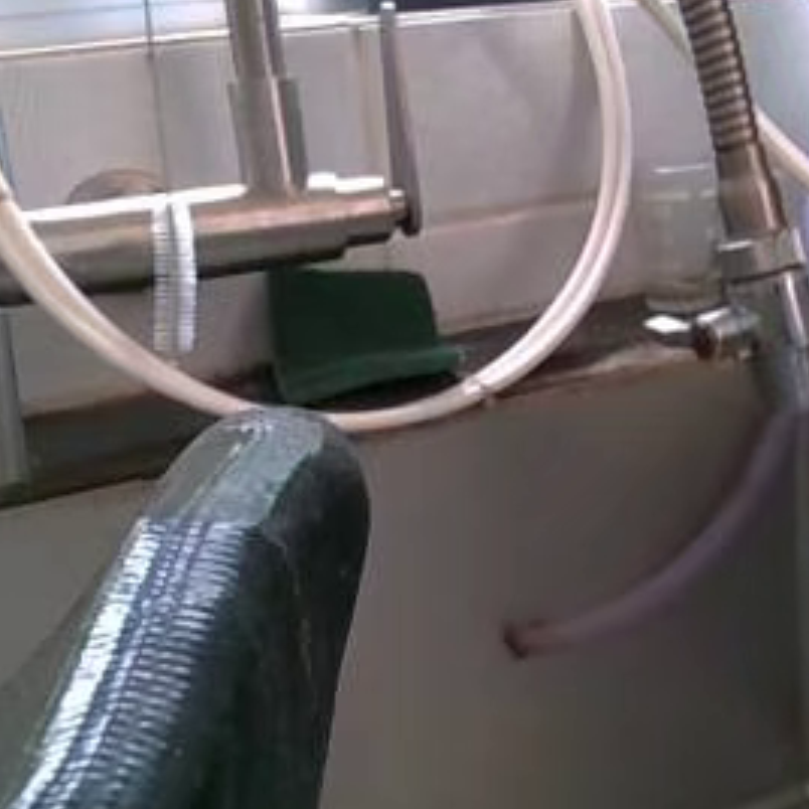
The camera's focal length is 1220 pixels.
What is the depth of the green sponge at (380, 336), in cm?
44.8
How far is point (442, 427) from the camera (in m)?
0.423
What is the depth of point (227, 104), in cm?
43.5
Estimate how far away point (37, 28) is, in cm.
43.0
